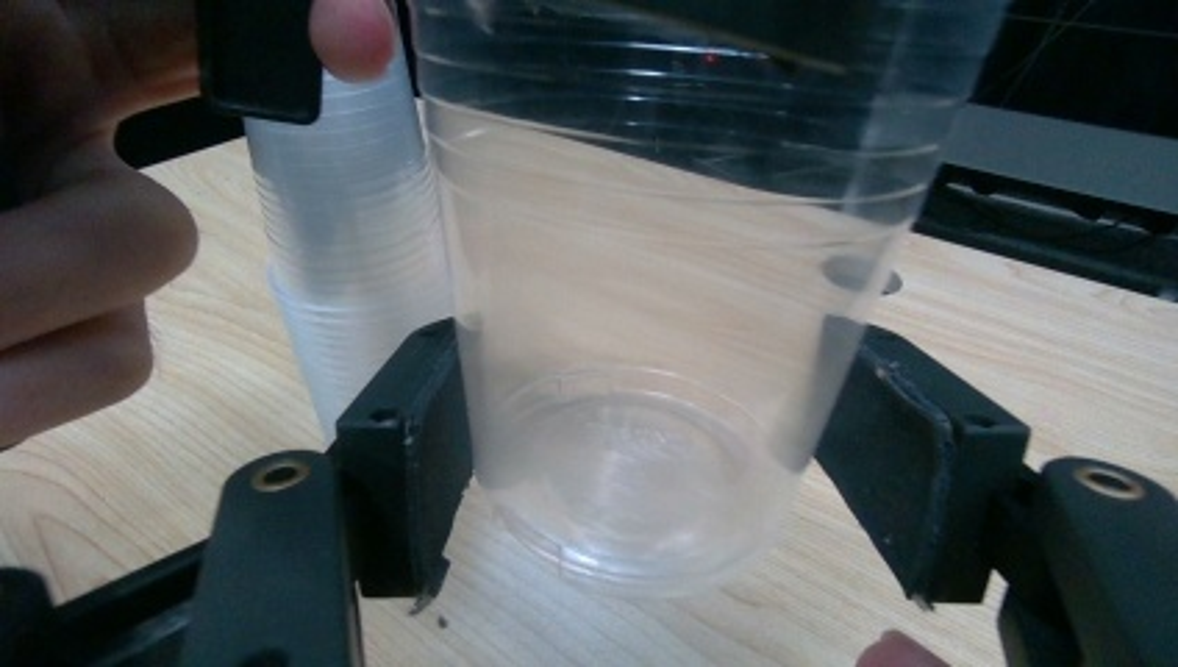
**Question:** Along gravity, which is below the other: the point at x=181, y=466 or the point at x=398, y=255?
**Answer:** The point at x=181, y=466.

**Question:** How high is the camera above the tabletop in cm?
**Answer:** 21.4 cm.

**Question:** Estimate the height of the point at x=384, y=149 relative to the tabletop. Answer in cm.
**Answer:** 14.1 cm.

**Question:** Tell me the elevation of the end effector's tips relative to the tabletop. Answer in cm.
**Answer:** 14.0 cm.

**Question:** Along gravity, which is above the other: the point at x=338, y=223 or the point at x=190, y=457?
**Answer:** The point at x=338, y=223.

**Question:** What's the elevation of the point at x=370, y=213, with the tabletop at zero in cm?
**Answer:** 12.1 cm.

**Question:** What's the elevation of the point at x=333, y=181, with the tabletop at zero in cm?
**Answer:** 13.3 cm.

